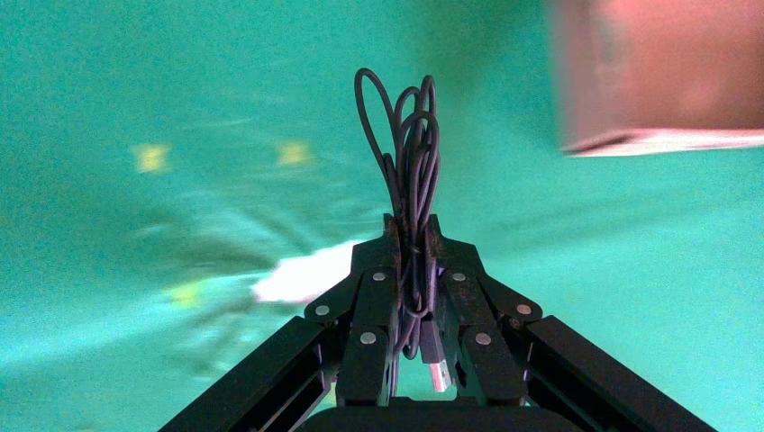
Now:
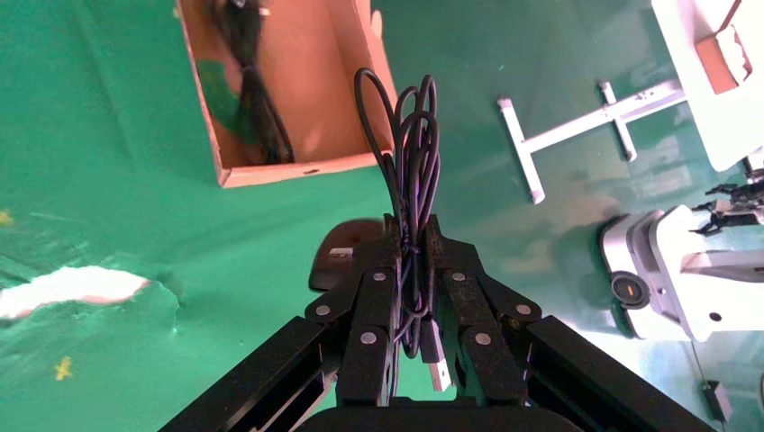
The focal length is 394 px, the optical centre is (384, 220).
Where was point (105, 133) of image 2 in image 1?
[418, 41]
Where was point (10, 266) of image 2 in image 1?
[288, 224]
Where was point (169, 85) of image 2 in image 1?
out of view
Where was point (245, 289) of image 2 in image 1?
[571, 314]
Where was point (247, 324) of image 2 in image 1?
hidden
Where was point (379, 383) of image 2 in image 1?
on the gripper
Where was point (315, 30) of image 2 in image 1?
out of view
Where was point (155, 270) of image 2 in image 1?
hidden
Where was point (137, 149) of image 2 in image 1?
[454, 71]
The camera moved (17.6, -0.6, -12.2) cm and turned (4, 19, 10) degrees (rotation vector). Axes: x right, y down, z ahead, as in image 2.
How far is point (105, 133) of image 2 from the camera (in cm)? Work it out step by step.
Same point in image 1: (418, 41)
Lens distortion: small
Without the rotation = (418, 41) rotated by (-4, -19, -10) degrees = (257, 75)
Disparity in x = 257 - 105 = 152 px
Pixels from centre = 257 - 384 = -127 px
Depth = (focal length · move right - pixels from centre · move ahead) / disparity = (394 · 17.6 - (-127) · (-12.2)) / 152 = (6934.4 - 1549.4) / 152 = 5385 / 152 = 35.4 cm
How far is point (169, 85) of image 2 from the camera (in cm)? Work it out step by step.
Same point in image 1: out of view, so can't triangulate
Depth ≈ 38.4 cm
